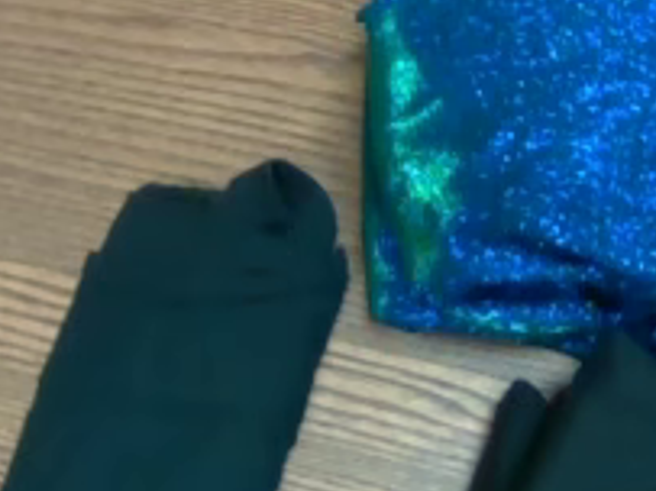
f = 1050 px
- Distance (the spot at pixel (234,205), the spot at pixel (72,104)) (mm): 110
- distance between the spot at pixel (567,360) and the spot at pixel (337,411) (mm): 90
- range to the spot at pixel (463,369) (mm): 402
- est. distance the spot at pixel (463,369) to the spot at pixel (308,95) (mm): 137
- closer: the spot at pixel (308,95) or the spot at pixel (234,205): spot at pixel (234,205)
